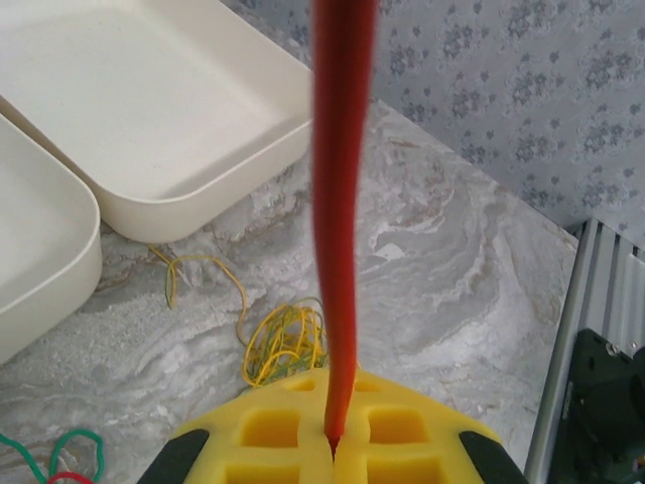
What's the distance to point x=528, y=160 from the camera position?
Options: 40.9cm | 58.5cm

58.5cm

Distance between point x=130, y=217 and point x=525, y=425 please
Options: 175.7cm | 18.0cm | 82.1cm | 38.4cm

38.4cm

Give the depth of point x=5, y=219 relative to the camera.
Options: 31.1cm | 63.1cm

31.1cm

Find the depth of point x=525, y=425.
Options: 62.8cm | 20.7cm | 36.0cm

36.0cm

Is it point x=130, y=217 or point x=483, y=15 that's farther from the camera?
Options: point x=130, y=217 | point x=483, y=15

point x=483, y=15

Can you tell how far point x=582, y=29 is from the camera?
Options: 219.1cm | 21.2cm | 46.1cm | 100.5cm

46.1cm

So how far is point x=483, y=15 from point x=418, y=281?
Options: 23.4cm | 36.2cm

36.2cm

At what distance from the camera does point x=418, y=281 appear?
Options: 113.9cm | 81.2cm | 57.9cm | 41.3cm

41.3cm

